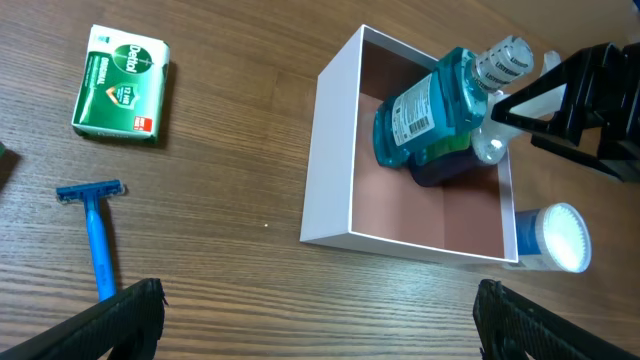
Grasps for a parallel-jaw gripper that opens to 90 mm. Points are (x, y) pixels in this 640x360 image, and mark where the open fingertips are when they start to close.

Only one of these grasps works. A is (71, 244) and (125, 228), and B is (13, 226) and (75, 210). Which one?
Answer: A

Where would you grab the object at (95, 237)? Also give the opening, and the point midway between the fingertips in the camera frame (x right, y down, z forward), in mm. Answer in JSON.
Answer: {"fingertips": [[72, 245], [124, 226]], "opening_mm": 34, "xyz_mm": [-165, 41, 240]}

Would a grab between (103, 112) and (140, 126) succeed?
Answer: No

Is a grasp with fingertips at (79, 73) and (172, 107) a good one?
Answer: Yes

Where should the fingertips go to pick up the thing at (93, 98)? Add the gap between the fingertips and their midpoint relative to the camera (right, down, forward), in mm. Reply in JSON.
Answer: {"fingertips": [[72, 82], [177, 103]], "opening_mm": 77, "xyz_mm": [-162, -73, 269]}

